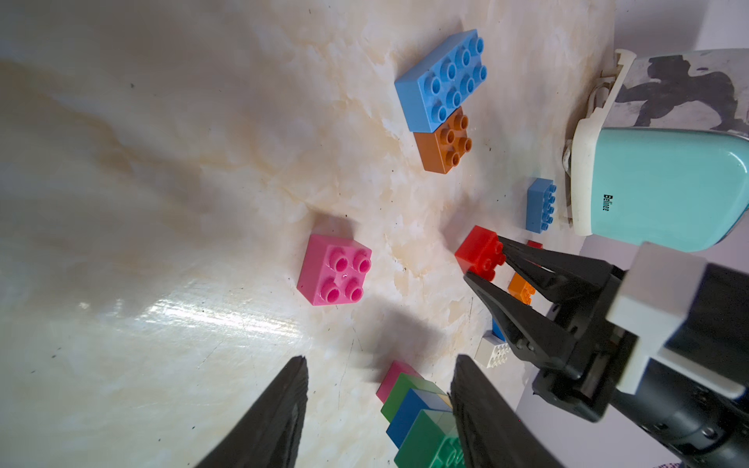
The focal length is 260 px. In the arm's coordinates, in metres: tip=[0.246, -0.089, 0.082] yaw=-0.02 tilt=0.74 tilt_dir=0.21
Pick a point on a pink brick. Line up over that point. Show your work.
Pink brick: at (334, 270)
Where the gripper would land: (302, 300)
Gap right in the image: about 0.012 m
Gap up in the image: about 0.017 m
Image right, in the arm's axes = (cos(yaw), sin(yaw)) = (cos(-0.02), sin(-0.02)) = (1.000, -0.020)
Image up, in the arm's axes = (-sin(yaw), cos(yaw)) = (0.020, 1.000)
Move = gap right * image right + gap up * image up = 0.012 * (1.000, -0.020) + 0.017 * (0.020, 1.000) = (0.012, 0.017) m
Target = tip + move = (0.246, -0.089) + (0.012, 0.017) = (0.258, -0.072) m
Distance to move = sqrt(0.012^2 + 0.017^2) = 0.021 m
Lined up before the move (within 0.02 m)? 0.021 >= 0.02, so no
